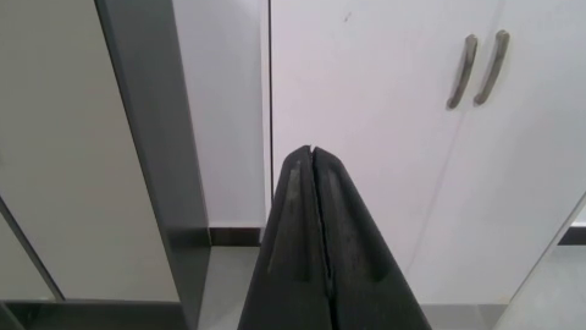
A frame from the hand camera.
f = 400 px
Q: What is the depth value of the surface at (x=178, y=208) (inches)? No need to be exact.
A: About 29 inches.
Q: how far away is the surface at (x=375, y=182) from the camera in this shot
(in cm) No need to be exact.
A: Depth: 60 centimeters.
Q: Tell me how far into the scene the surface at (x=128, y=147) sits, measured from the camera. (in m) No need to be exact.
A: It's about 0.55 meters away.
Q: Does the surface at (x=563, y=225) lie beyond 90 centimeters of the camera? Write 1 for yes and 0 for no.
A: 0
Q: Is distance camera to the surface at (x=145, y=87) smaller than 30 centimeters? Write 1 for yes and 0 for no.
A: 0
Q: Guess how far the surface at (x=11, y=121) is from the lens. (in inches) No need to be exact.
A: Depth: 20 inches.
